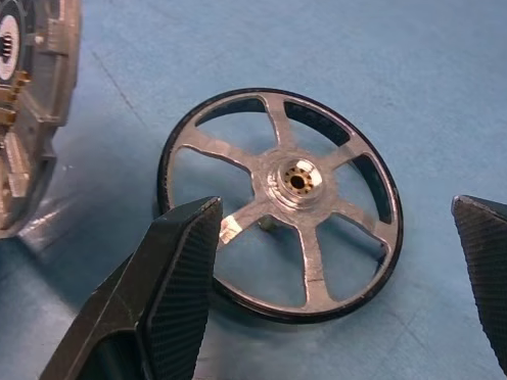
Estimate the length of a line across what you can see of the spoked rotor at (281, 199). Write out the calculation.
True size ≈ 8.9 cm
Endpoints: (212, 98), (356, 307)
Apparent size = sqrt((356 - 212)^2 + (307 - 98)^2) = 254 px
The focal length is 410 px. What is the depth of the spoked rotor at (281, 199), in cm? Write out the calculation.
Distance = focal length * true size / apparent size = 410 * 8.9 / 254 = 14.4 cm
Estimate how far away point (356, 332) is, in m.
0.137
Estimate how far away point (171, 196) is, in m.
0.133
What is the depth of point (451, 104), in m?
0.211
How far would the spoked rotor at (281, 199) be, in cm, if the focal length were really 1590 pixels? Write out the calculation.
Distance = focal length * true size / apparent size = 1590 * 8.9 / 254 = 55.7 cm
